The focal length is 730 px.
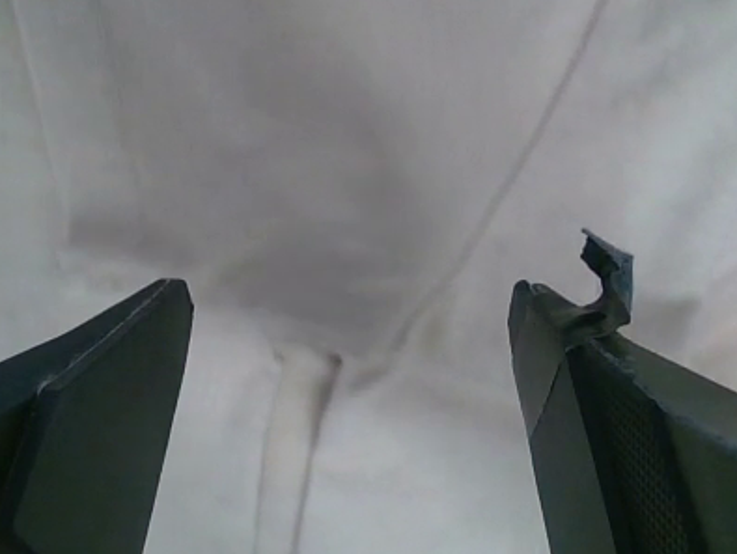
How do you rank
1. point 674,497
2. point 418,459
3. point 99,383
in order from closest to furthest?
1. point 674,497
2. point 99,383
3. point 418,459

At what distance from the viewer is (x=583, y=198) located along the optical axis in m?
0.211

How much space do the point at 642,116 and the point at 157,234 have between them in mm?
144

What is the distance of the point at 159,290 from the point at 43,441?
56mm

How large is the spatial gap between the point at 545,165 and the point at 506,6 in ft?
0.150

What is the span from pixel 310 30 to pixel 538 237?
0.290ft

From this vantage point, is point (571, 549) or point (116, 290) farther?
point (116, 290)

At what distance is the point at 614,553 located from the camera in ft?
0.315

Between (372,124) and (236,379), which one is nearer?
(372,124)

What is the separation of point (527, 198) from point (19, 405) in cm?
15.8

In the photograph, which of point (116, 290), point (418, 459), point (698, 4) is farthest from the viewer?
point (418, 459)

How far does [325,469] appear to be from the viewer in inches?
9.53

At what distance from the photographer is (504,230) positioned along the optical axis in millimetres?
214

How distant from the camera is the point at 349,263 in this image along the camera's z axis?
0.714 ft

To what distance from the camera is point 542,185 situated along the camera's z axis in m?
0.210

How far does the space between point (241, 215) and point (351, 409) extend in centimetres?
7.1

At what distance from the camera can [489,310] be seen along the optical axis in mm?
223

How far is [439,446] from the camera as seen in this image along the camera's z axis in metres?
0.239

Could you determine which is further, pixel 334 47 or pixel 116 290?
pixel 116 290

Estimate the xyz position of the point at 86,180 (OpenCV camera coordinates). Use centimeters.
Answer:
(-8.2, -2.8, 20.9)

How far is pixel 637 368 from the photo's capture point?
4.01 inches

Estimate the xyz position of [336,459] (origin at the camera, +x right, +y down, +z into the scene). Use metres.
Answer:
(-0.010, 0.059, 0.241)

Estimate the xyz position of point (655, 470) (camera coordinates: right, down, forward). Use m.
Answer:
(0.032, 0.021, 0.083)
